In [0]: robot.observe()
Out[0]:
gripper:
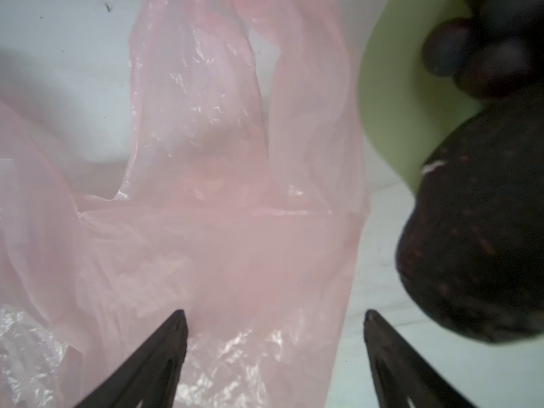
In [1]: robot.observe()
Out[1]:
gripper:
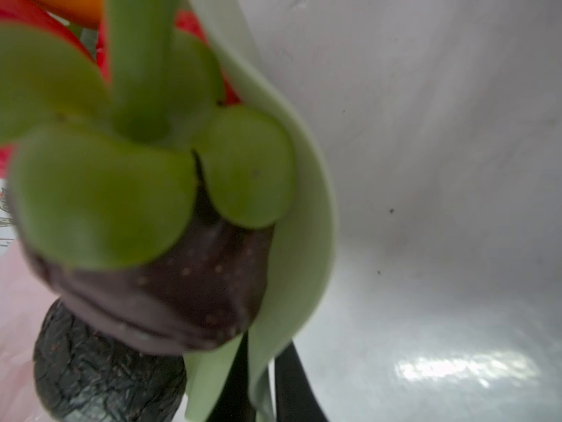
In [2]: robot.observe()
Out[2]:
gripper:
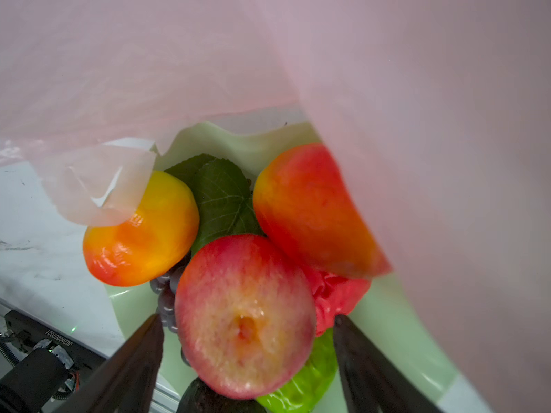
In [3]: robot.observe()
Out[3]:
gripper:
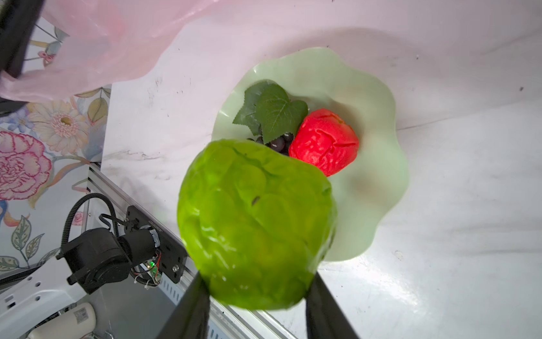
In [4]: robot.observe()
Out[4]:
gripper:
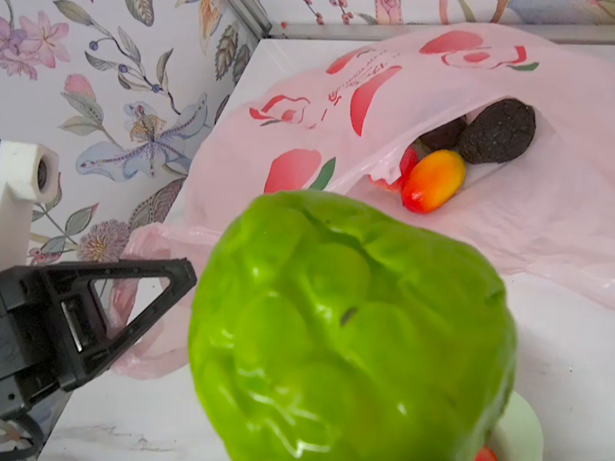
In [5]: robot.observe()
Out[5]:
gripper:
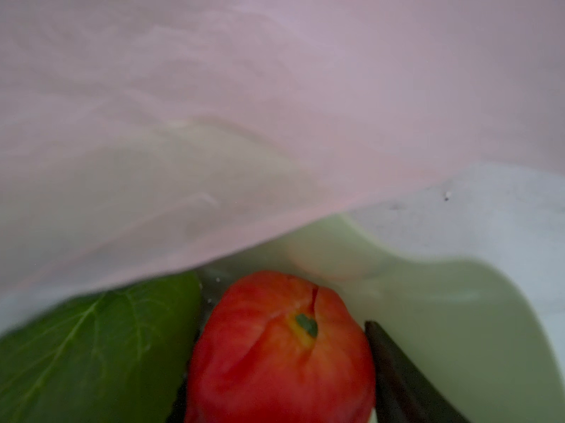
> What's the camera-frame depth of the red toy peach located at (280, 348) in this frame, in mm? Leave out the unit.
67
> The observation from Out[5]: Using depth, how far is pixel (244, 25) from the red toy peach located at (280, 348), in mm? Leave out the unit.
113
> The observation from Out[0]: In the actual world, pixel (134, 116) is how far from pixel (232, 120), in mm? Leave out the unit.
73
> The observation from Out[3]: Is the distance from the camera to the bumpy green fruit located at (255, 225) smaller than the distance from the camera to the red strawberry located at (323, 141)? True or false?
true
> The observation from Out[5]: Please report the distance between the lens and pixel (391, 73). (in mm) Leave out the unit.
97
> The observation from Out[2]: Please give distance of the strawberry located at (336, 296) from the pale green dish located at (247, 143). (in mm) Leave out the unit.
89
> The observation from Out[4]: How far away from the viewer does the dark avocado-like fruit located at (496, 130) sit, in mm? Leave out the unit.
438
